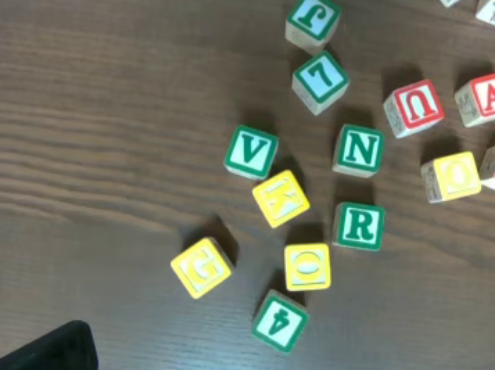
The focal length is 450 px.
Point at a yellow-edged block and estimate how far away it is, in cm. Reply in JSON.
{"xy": [200, 265], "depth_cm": 29.8}
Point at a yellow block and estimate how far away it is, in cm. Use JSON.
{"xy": [280, 197], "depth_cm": 30.6}
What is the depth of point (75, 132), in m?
0.331
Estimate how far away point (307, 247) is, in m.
0.304
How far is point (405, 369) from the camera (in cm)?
33.1
